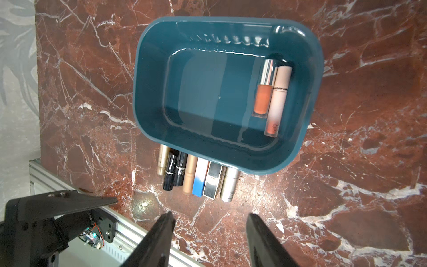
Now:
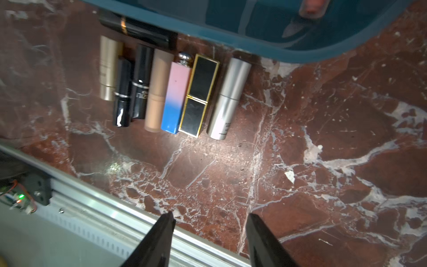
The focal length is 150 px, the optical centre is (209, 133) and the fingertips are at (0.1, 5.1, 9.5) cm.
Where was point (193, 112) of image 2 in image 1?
[211, 185]
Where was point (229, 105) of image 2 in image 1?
[232, 181]
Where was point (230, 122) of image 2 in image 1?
[234, 191]
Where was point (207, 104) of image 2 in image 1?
[219, 180]
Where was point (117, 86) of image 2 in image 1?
[167, 167]
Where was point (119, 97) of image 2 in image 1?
[167, 173]
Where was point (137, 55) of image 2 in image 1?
[179, 152]
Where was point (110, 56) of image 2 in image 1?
[164, 152]
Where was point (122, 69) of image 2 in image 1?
[170, 158]
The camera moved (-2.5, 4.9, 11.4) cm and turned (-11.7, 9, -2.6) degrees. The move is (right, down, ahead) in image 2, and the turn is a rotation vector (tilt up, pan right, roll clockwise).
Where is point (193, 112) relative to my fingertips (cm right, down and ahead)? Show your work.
Same point in image 1: (211, 185)
Lens distortion: small, but non-square pixels can throw off triangulation
Estimated depth ≈ 15.6 cm
Right of the camera ≈ -1.7 cm
Down from the camera ≈ -2.0 cm
Offset = (right, down, depth) - fingertips = (-1.7, -2.0, 15.6) - (0.1, 5.1, 9.5) = (-1.8, -7.1, 6.1) cm
Between the fingers? no
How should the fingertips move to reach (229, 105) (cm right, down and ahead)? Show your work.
Same point in image 1: (232, 181)
Lens distortion: small, but non-square pixels can throw off triangulation
Estimated depth ≈ 14.7 cm
Right of the camera = (x - centre x) · depth / focal length = (229 - 209) · 14.7 / 150 = 2.0 cm
Down from the camera = (y - centre y) · depth / focal length = (105 - 133) · 14.7 / 150 = -2.7 cm
Offset = (right, down, depth) - fingertips = (2.0, -2.7, 14.7) - (0.1, 5.1, 9.5) = (1.9, -7.8, 5.2) cm
Between the fingers? no
